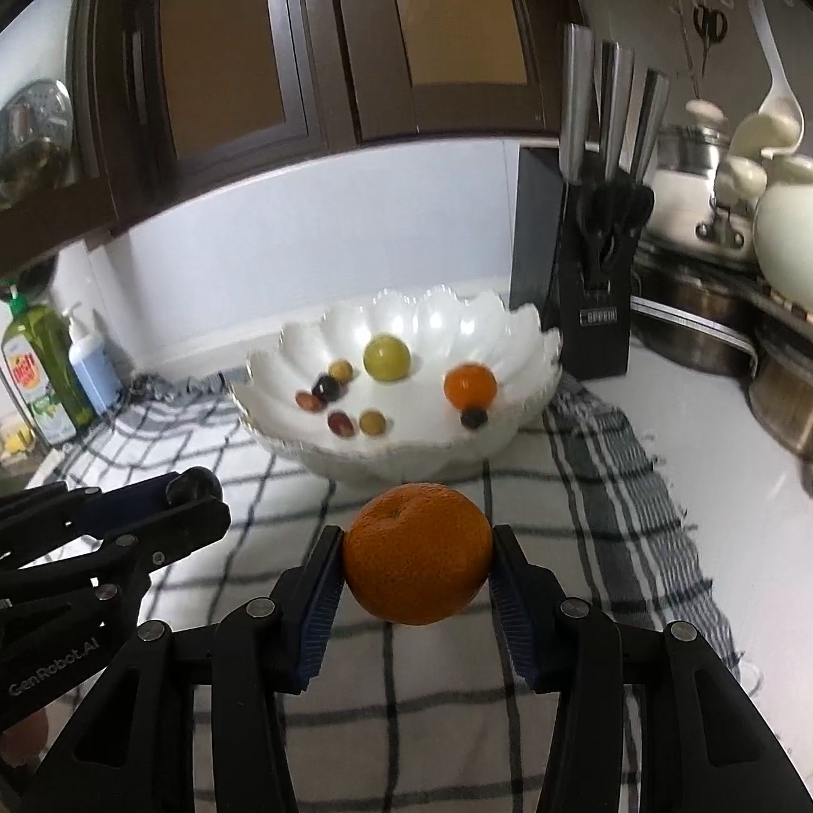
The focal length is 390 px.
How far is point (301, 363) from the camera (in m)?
0.393
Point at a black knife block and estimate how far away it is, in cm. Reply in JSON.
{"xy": [548, 275], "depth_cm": 31.6}
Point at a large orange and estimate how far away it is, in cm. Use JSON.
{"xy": [416, 551], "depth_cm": 9.8}
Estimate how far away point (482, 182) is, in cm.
39.9
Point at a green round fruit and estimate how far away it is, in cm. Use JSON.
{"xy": [384, 357], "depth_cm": 36.9}
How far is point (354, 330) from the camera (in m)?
0.427
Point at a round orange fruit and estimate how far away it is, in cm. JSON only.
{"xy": [471, 388], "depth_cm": 31.6}
